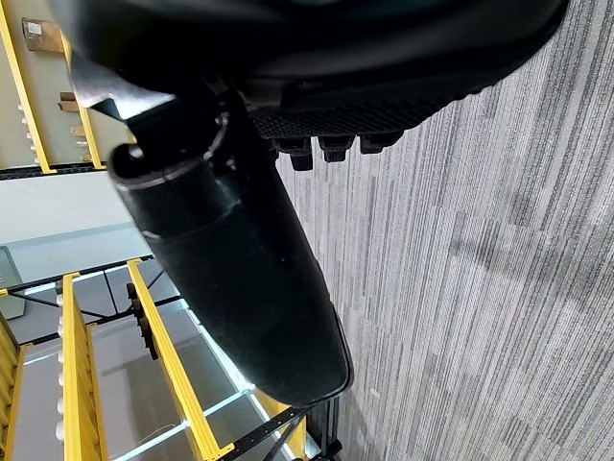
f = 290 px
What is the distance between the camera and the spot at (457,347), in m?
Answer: 0.756 metres
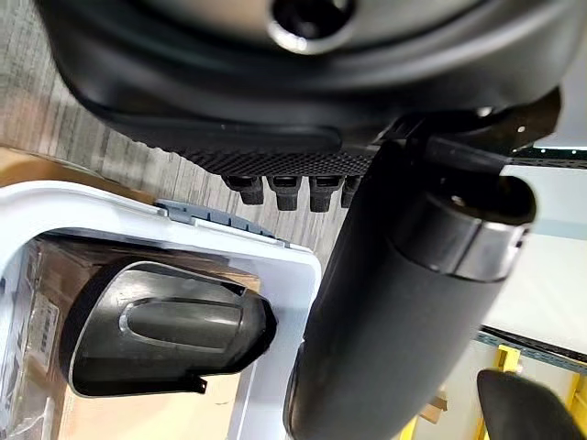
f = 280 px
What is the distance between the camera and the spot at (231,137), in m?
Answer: 0.064 metres
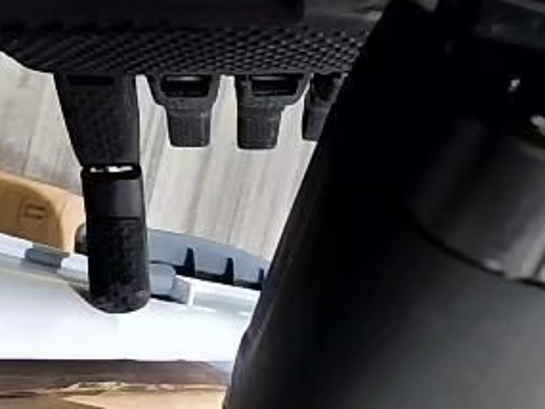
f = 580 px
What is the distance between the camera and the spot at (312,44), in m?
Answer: 0.081 metres
